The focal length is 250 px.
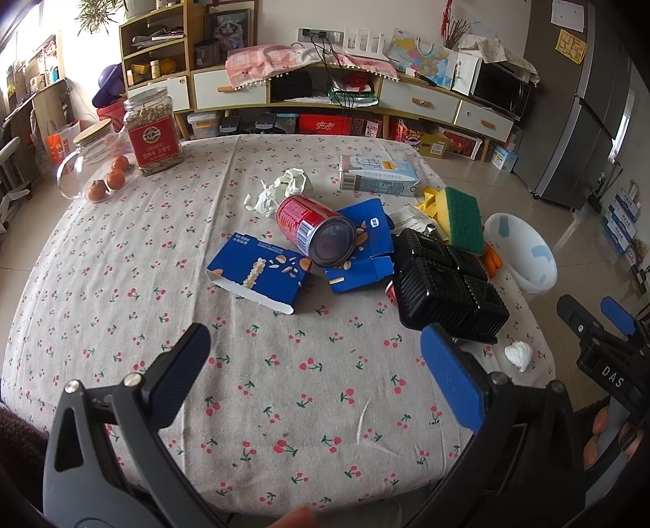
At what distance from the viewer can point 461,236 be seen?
26.4 centimetres

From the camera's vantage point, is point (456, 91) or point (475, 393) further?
point (456, 91)

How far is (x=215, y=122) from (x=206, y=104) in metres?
0.12

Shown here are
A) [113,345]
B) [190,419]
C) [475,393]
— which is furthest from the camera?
[113,345]

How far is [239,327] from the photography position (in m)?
0.21

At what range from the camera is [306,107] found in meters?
1.13

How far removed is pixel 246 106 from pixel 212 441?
1.27 meters

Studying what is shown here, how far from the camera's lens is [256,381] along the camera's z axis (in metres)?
0.18

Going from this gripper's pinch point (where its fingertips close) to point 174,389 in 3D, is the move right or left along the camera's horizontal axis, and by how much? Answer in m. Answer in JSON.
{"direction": "left", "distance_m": 0.049}

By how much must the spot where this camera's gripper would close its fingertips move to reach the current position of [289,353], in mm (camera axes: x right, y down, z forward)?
(-21, 49, 73)

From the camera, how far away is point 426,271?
0.18 meters

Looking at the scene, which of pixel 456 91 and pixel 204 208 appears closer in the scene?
pixel 204 208

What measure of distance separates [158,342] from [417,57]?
5.341ft

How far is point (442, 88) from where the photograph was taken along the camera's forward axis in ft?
3.38

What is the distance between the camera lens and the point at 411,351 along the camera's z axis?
0.680 feet

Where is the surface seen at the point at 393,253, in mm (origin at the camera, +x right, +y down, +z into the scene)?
(75, -2, 230)

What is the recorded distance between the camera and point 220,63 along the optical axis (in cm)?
90.5

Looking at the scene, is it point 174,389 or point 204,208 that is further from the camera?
point 204,208

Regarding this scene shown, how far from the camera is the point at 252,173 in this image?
1.249 feet

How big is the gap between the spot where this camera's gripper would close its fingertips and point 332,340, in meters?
0.09

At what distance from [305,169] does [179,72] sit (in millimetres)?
1125

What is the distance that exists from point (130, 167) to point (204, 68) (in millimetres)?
889

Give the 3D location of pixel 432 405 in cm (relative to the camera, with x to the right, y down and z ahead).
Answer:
(10.3, 13.1, 17.1)

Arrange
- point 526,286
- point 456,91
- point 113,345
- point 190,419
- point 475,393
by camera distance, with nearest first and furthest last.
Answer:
1. point 475,393
2. point 190,419
3. point 113,345
4. point 526,286
5. point 456,91

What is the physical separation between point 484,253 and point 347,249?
20.8cm

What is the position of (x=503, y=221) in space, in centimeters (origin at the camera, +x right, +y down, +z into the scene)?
(38.8, -6.9, 40.1)

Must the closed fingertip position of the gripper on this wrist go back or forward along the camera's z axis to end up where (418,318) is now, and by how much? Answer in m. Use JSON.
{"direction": "forward", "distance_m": 0.038}
